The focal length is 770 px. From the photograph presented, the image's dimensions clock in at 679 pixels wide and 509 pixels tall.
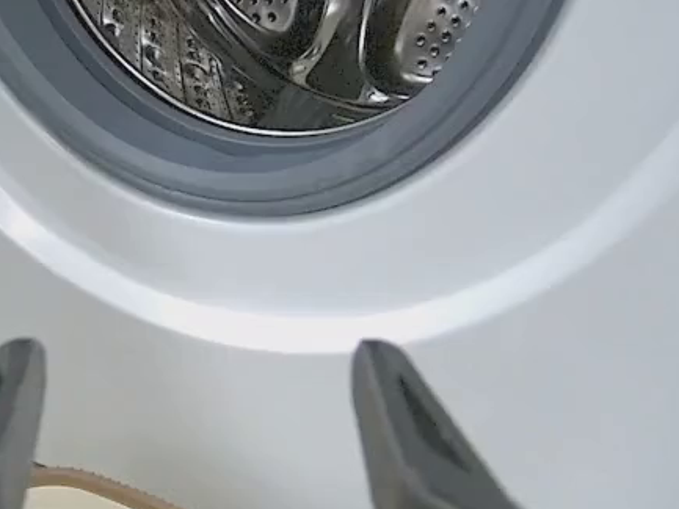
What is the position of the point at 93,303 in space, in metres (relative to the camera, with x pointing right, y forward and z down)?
(-0.161, 0.491, 0.031)

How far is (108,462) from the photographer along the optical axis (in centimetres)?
58.1

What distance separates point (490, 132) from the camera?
373 mm

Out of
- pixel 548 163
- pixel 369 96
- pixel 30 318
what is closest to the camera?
pixel 548 163

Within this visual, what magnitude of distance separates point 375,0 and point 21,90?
0.39 metres

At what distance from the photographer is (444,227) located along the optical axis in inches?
15.91

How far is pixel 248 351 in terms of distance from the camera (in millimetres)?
467

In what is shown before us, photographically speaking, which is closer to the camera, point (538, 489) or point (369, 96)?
point (538, 489)

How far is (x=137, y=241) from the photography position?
18.76 inches

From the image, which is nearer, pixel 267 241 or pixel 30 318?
pixel 267 241

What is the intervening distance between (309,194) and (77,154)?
5.99 inches

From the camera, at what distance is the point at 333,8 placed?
2.482 ft

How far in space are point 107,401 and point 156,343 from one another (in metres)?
0.09

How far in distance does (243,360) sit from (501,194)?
0.18 m

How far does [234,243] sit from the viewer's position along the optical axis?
45.1 centimetres

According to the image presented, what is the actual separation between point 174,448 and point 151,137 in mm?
228

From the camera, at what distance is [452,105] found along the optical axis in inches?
14.61

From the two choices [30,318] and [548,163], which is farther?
[30,318]

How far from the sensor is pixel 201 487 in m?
0.56

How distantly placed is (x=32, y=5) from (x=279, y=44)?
1.167ft

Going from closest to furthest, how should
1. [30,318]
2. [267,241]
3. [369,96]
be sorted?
[267,241]
[30,318]
[369,96]

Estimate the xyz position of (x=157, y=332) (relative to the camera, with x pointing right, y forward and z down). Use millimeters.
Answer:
(-117, 488, 50)

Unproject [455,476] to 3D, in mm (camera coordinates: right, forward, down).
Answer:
(12, 86, 24)
